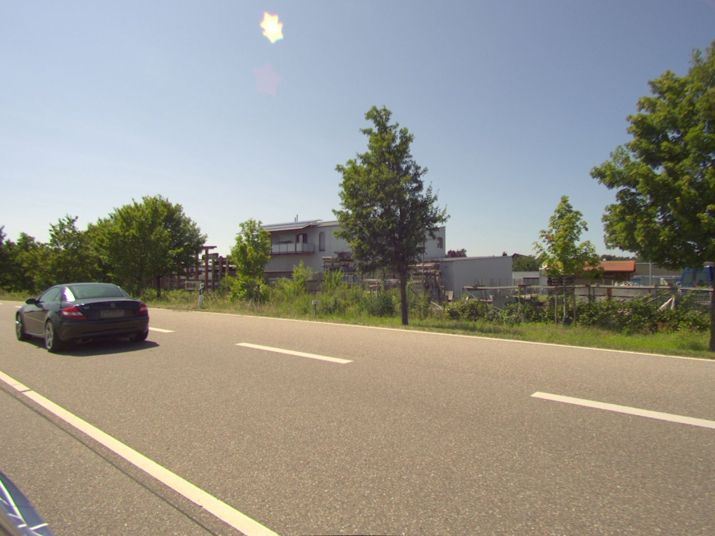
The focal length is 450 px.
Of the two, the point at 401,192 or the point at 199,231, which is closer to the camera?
the point at 401,192

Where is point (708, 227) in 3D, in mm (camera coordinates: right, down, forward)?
(7905, -890, 10082)

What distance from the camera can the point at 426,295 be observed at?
2558 cm

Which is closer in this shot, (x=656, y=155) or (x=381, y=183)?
(x=656, y=155)

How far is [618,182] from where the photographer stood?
39.0ft

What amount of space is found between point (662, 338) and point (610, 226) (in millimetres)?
4454

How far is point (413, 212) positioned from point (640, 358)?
10058 millimetres

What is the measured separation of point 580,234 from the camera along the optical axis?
1831 centimetres

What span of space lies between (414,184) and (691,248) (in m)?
9.27

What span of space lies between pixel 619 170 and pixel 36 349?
552 inches

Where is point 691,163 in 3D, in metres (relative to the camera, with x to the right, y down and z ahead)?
(7.59, -2.30, 10.14)

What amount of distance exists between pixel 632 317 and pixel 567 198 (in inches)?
217

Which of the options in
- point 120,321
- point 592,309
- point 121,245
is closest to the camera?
point 120,321

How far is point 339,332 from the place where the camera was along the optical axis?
11.1 m

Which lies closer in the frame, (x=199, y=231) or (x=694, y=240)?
(x=694, y=240)

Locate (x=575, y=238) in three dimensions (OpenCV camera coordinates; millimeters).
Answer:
(8739, -1135, 17931)

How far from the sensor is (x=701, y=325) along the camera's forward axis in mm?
16743

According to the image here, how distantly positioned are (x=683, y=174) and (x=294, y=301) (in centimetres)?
2464

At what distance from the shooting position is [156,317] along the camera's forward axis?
7149 mm

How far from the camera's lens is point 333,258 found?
5655 centimetres

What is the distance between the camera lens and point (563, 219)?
1861 centimetres

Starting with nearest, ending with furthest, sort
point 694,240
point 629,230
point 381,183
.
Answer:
point 694,240, point 629,230, point 381,183

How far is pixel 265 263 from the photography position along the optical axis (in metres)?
24.7
